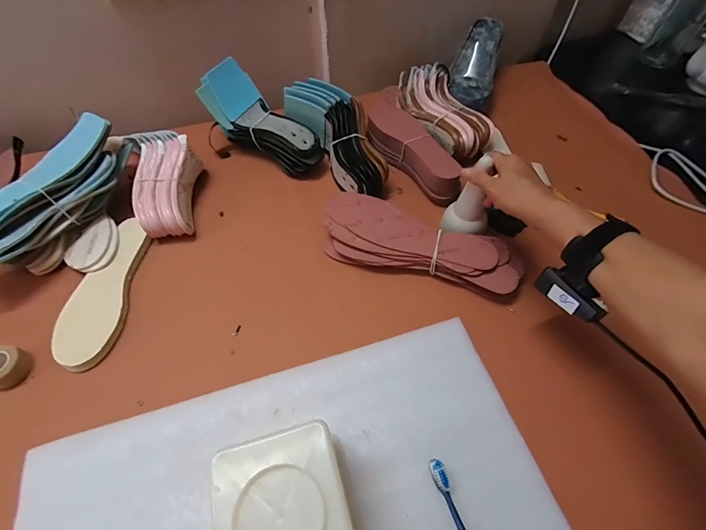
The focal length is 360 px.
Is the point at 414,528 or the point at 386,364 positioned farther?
the point at 386,364

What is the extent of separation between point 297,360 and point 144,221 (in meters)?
0.308

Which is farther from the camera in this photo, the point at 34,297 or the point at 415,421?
the point at 34,297

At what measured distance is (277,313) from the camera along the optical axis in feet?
1.581

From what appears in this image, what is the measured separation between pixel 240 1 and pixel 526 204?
2.152ft

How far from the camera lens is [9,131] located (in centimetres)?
67.8

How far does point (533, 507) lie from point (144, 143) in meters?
0.716

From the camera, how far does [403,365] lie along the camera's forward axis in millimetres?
440

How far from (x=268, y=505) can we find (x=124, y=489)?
19.9 centimetres

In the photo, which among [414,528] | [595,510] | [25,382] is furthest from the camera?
[25,382]

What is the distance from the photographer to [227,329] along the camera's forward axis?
47.5 cm

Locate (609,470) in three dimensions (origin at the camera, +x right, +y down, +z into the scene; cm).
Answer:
(29.0, 23.2, 40.4)

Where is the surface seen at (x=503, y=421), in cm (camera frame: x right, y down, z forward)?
(17.0, 17.7, 40.5)

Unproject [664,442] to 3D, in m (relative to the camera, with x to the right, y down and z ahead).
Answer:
(0.343, 0.195, 0.394)

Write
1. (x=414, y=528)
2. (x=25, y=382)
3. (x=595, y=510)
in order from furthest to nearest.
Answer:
(x=25, y=382) → (x=595, y=510) → (x=414, y=528)

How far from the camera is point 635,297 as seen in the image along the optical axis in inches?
12.26

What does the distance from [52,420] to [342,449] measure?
0.334 meters

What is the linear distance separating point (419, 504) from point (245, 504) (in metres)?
0.184

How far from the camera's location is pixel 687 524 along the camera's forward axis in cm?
36.2

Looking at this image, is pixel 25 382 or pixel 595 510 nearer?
pixel 595 510

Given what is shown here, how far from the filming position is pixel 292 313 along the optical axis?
48.2 centimetres

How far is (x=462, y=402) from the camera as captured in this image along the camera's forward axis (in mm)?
414

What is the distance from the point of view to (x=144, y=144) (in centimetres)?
57.9
